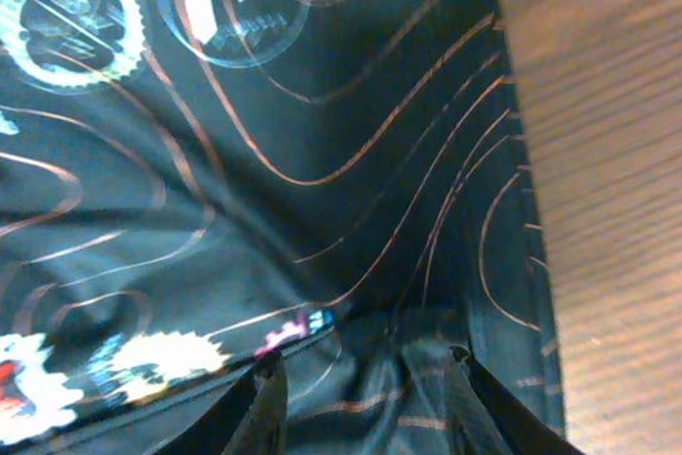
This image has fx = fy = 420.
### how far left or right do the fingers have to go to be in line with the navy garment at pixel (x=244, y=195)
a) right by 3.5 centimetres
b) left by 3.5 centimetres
b

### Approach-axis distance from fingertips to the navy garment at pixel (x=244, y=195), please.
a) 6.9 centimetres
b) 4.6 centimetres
b

